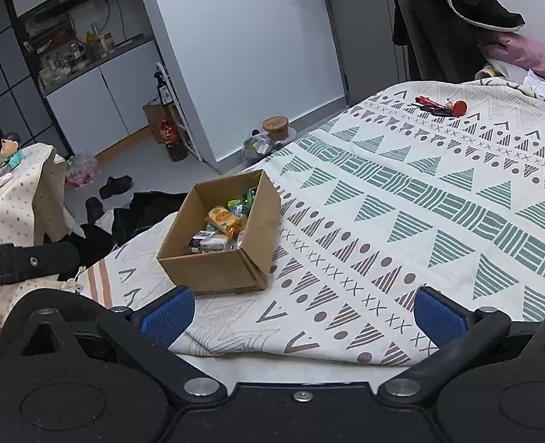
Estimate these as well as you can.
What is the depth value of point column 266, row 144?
about 1.66 metres
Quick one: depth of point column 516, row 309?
about 0.34 metres
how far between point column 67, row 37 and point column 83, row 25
about 0.18 metres
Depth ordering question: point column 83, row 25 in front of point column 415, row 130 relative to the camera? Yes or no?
no
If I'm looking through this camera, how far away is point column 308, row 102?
about 1.88 metres
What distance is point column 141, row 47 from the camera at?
about 2.28 metres
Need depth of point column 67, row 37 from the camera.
about 2.23 metres
